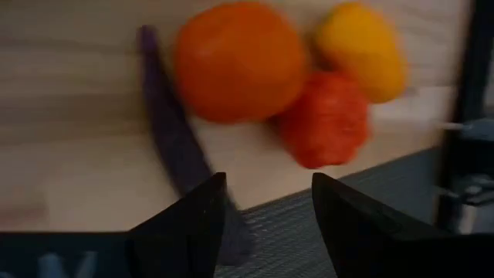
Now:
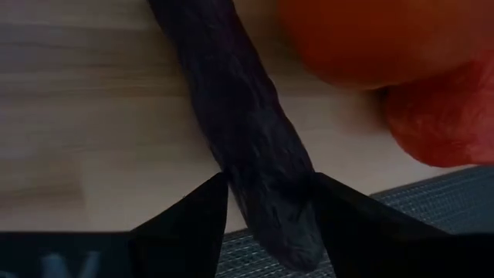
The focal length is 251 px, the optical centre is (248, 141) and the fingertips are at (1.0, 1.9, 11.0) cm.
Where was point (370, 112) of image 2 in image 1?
[268, 134]
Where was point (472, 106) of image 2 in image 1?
[318, 128]
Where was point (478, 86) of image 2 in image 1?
[317, 114]
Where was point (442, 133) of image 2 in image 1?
[306, 146]
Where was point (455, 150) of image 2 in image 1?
[314, 156]
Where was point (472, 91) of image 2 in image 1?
[315, 117]
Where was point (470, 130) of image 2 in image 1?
[320, 143]
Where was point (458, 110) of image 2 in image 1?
[310, 131]
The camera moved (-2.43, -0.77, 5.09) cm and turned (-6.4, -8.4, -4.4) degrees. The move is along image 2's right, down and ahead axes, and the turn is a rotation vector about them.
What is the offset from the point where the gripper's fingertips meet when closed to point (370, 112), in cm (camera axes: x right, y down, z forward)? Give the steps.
Same point in image 1: (268, 134)
Lens distortion: small
Without the rotation = (268, 134) rotated by (6.4, 8.4, 4.4) degrees = (308, 108)
Parallax in x = 308 - 370 = -62 px
Pixels from centre = 308 - 248 = 60 px
Depth = (focal length * move right - pixels from centre * move ahead) / parallax = (251 * (-2.43) - 60 * 5.09) / (-62) = (-609.93 - 305.4) / (-62) = -915.33 / (-62) = 14.8 cm
Right of the camera = (x - centre x) * depth / focal length = (370 - 248) * 14.8 / 251 = 7.2 cm
Down from the camera = (y - centre y) * depth / focal length = (112 - 141) * 14.8 / 251 = -1.7 cm
Offset = (right, down, depth) - fingertips = (7.2, -1.7, 14.8) - (1.0, 1.9, 11.0) = (6.2, -3.6, 3.8) cm
Would the fingertips close on that exact spot? no
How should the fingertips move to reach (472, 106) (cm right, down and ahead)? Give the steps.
Same point in image 1: (318, 128)
Lens distortion: small
Without the rotation = (318, 128) rotated by (6.4, 8.4, 4.4) degrees = (363, 105)
Parallax in x = 363 - 472 = -109 px
Pixels from centre = 363 - 248 = 115 px
Depth = (focal length * move right - pixels from centre * move ahead) / parallax = (251 * (-2.43) - 115 * 5.09) / (-109) = (-609.93 - 585.35) / (-109) = -1195.28 / (-109) = 11.0 cm
Right of the camera ≈ 10.0 cm
Down from the camera ≈ -1.5 cm
Offset = (right, down, depth) - fingertips = (10.0, -1.5, 11.0) - (1.0, 1.9, 11.0) = (9.0, -3.4, 0.0) cm
Would the fingertips close on that exact spot? no
